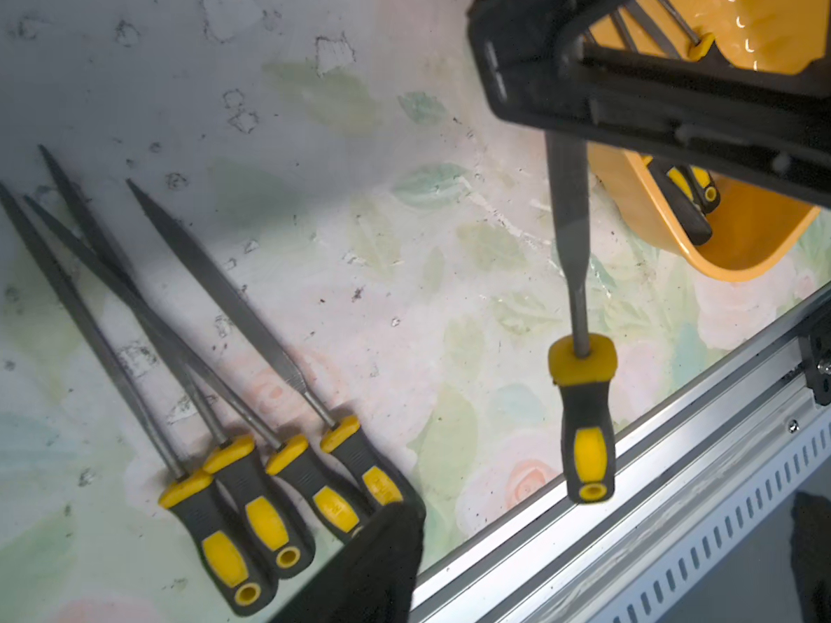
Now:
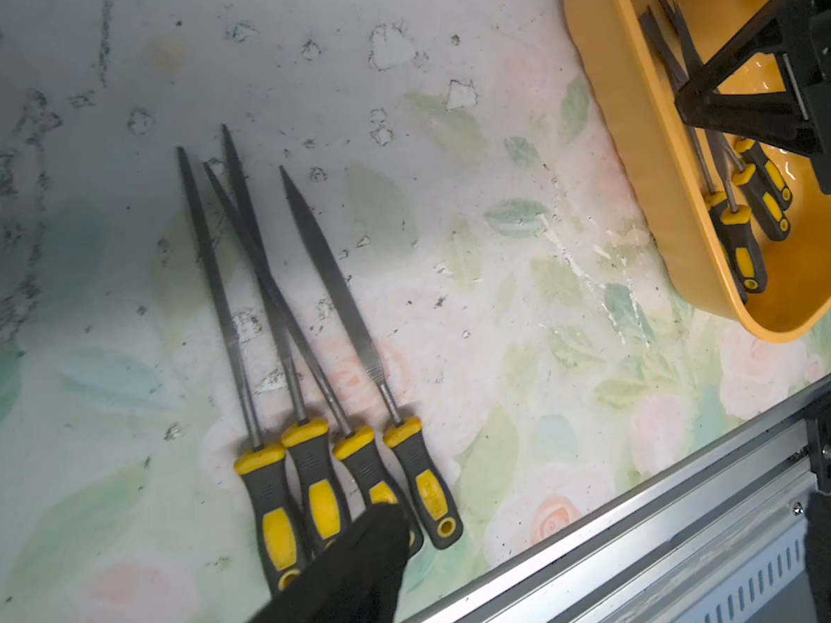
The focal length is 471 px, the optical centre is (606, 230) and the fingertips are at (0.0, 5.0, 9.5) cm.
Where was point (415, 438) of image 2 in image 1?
[355, 437]
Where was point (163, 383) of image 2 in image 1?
[60, 432]
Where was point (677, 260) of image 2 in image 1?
[626, 203]
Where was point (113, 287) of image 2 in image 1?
out of view
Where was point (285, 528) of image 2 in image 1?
[228, 548]
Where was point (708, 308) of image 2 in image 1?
[668, 248]
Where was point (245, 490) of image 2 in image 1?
[178, 520]
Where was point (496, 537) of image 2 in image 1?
[468, 509]
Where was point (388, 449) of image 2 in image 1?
[326, 453]
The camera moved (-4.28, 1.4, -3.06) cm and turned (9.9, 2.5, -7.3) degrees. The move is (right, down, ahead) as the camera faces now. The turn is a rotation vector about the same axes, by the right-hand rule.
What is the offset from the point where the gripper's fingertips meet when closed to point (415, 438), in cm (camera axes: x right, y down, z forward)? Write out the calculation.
Same point in image 1: (355, 437)
Lens distortion: small
With the camera's turn undone = (355, 437) rotated by (-9.9, -2.5, 7.3) degrees = (269, 510)
Shift in x = 269 - 415 = -146 px
Pixels from centre = 269 - 606 = -337 px
Depth = (focal length × move right - pixels from centre × move ahead) / shift = (471 × (-4.28) - (-337) × (-3.06)) / (-146) = (-2015.88 - 1031.22) / (-146) = -3047.1 / (-146) = 20.9 cm
Right of the camera ≈ -8.5 cm
Down from the camera ≈ 8.6 cm
Offset = (right, down, depth) - fingertips = (-8.5, 8.6, 20.9) - (0.0, 5.0, 9.5) = (-8.5, 3.6, 11.4) cm
Between the fingers? no
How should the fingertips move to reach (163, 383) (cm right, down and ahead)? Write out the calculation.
Same point in image 1: (60, 432)
Lens distortion: small
With the camera's turn undone = (60, 432) rotated by (-9.9, -2.5, 7.3) degrees = (-72, 466)
Shift in x = -72 - 163 = -235 px
Pixels from centre = -72 - 606 = -678 px
Depth = (focal length × move right - pixels from centre × move ahead) / shift = (471 × (-4.28) - (-678) × (-3.06)) / (-235) = (-2015.88 - 2074.68) / (-235) = -4090.56 / (-235) = 17.4 cm
Right of the camera ≈ -16.4 cm
Down from the camera ≈ 5.2 cm
Offset = (right, down, depth) - fingertips = (-16.4, 5.2, 17.4) - (0.0, 5.0, 9.5) = (-16.4, 0.2, 7.9) cm
Between the fingers? no
